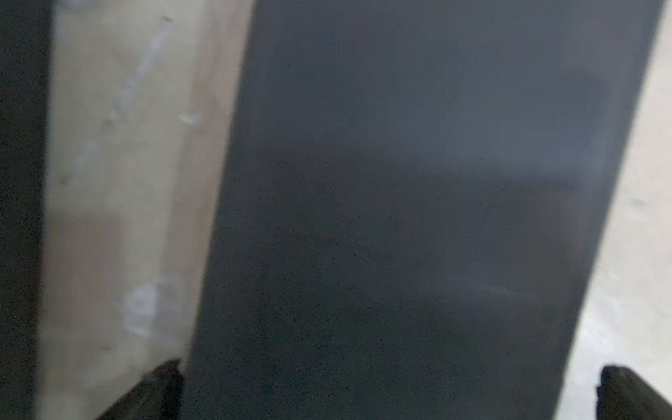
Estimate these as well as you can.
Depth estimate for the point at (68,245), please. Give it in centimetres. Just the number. 10.3
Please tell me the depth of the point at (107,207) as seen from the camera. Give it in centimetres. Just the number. 10.1
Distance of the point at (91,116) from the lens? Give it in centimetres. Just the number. 9.6
